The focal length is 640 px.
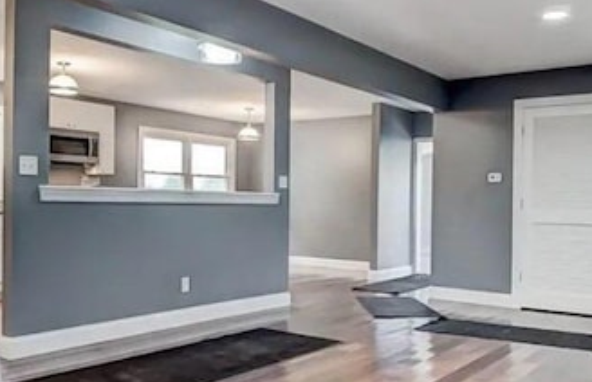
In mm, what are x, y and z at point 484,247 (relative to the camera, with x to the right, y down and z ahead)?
(2051, 620, 6880)

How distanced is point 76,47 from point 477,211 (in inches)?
172

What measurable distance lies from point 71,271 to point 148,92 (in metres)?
4.32

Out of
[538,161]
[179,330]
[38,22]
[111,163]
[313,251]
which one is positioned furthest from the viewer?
[313,251]

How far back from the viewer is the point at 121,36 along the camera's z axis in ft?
15.8

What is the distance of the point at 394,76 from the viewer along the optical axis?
20.1 ft

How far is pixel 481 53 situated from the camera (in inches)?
231

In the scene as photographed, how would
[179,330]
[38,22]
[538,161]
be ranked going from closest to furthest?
[38,22] → [179,330] → [538,161]

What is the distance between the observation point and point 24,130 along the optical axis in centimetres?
425

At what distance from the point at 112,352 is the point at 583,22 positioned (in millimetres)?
4168

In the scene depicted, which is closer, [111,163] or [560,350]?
[560,350]

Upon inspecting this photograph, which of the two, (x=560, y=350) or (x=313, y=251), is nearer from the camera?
(x=560, y=350)

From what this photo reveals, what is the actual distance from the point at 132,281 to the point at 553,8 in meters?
3.67

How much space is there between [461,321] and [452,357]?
145cm

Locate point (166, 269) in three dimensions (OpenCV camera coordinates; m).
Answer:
(-1.04, 0.64, 5.24)

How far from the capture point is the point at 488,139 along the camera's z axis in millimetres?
6924

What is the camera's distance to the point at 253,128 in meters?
9.90

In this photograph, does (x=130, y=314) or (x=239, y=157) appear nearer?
(x=130, y=314)

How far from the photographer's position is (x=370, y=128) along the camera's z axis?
31.3 ft

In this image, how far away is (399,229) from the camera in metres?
9.50

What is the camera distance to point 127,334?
192 inches

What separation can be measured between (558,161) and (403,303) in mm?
2152

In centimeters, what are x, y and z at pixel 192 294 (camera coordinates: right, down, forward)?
(-87, 88, 545)
